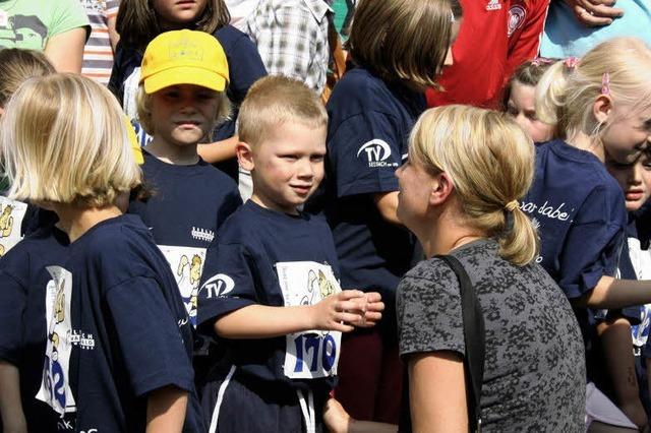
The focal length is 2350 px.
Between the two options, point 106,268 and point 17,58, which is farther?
point 17,58

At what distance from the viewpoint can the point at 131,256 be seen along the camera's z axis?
253 inches

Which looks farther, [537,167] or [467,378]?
[537,167]

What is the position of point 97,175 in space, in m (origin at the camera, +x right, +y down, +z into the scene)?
(-0.64, -0.12, 6.62)

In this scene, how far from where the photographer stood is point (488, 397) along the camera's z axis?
601 centimetres

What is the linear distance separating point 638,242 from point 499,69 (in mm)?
3212

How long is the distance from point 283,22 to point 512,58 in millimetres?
2471

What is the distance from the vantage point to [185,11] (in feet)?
34.9

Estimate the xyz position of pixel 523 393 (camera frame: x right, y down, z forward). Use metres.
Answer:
(0.51, 0.45, 6.01)

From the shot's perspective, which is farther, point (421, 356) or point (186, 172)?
point (186, 172)

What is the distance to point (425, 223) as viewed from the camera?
6609mm

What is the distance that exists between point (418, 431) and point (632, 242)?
4.32m

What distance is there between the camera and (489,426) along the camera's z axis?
602cm

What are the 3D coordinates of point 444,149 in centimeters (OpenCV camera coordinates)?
(32, -18, 636)

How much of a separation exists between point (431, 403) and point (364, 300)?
3.53 feet

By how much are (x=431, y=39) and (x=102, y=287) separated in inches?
128

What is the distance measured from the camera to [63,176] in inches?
261

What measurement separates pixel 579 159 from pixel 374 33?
3.97ft

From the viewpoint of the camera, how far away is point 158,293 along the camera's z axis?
6469mm

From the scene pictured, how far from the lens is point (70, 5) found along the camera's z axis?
36.8 feet

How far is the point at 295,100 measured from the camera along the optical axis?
8.45 m
